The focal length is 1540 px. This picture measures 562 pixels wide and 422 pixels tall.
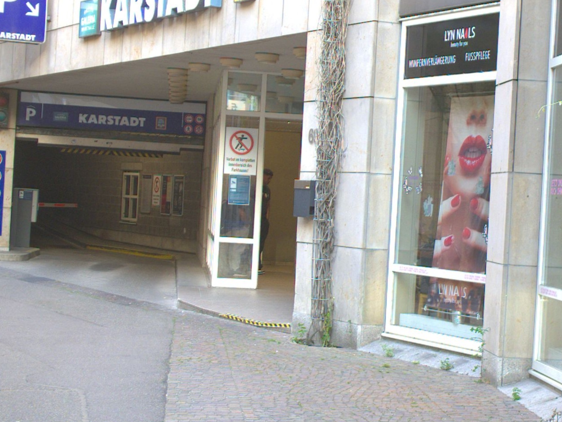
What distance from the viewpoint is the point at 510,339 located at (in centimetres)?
1237

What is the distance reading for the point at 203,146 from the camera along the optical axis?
98.2 feet

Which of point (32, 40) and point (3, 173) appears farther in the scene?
point (3, 173)

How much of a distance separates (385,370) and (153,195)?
22.3 metres

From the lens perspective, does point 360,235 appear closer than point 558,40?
No

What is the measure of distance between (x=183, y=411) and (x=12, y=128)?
19385 mm

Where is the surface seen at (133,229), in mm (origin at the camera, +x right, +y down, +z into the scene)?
(-3507, 429, 36661)

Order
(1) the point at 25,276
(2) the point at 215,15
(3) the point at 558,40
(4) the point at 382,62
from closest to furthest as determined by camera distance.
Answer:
1. (3) the point at 558,40
2. (4) the point at 382,62
3. (2) the point at 215,15
4. (1) the point at 25,276

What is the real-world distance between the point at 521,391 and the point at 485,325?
2.58m

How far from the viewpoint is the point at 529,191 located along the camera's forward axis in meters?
12.4

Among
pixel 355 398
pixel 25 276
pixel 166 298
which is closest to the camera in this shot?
pixel 355 398

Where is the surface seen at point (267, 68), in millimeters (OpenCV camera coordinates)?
(-177, -1956, 21286)

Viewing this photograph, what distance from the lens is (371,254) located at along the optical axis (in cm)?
1519

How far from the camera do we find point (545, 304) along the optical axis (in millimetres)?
12291

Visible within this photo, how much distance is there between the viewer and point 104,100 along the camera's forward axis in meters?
29.6

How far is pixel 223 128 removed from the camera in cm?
2706

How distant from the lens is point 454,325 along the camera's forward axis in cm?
1449

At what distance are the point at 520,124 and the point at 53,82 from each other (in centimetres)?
1620

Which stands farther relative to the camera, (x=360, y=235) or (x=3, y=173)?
(x=3, y=173)

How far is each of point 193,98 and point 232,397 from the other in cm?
1664

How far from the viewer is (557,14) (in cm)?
1229

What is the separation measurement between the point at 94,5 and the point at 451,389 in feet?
41.7

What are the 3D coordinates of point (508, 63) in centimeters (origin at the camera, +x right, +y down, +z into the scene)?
(192, -124, 1292)
